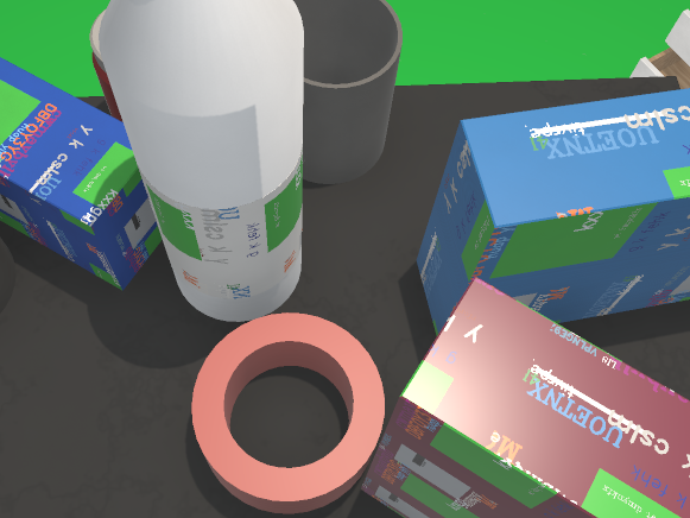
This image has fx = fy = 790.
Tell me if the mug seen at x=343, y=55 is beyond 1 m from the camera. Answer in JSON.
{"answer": false}

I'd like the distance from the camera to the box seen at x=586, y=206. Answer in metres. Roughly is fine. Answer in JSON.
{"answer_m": 0.39}

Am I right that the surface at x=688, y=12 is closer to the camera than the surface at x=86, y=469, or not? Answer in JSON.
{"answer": false}

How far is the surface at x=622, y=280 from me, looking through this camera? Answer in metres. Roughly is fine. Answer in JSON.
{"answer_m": 0.49}

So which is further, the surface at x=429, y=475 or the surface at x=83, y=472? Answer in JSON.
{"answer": "surface at x=83, y=472"}

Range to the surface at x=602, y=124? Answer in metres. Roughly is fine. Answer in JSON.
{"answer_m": 0.41}

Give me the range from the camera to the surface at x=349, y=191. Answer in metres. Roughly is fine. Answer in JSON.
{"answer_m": 0.58}

